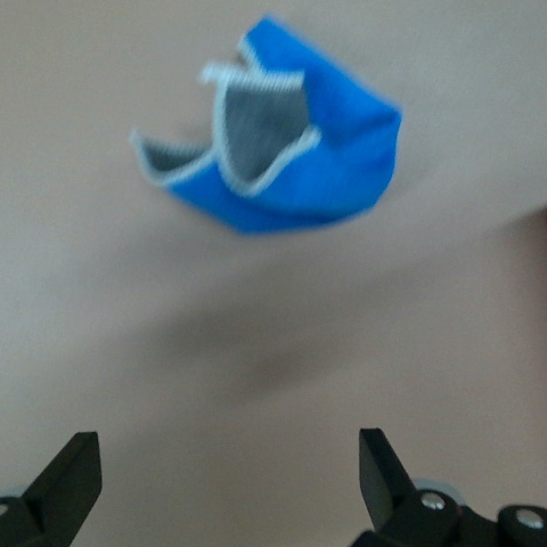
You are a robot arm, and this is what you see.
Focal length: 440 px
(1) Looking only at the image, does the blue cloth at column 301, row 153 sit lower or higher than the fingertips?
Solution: Higher.
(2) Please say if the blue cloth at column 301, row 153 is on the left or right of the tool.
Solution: Right.
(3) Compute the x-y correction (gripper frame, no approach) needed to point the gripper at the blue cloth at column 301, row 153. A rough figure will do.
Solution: Right by 3 cm; up by 11 cm.
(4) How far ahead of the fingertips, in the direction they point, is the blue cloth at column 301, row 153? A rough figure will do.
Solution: 7 cm.
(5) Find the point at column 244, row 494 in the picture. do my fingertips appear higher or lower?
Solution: Higher.
